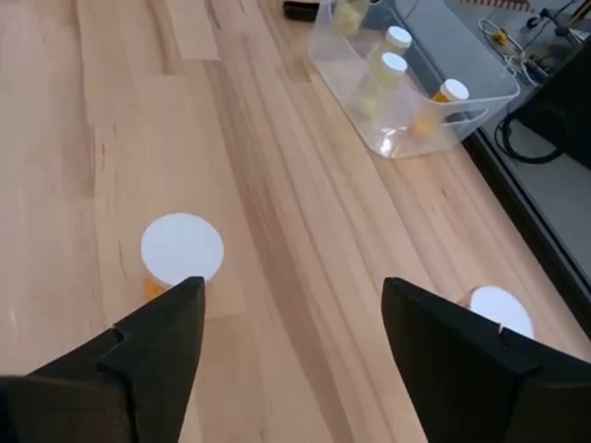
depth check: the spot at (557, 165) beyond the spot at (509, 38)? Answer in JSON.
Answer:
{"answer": false}
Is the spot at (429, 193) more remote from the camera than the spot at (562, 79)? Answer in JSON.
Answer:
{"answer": false}
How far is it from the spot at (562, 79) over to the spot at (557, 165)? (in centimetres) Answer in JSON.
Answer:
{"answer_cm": 41}
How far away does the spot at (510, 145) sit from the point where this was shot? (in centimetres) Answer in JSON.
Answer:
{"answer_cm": 205}
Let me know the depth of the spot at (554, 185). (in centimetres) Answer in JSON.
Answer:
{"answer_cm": 194}
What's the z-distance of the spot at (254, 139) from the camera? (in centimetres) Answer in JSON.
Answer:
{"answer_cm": 37}
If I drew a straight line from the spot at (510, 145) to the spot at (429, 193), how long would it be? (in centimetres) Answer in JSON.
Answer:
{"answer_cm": 192}
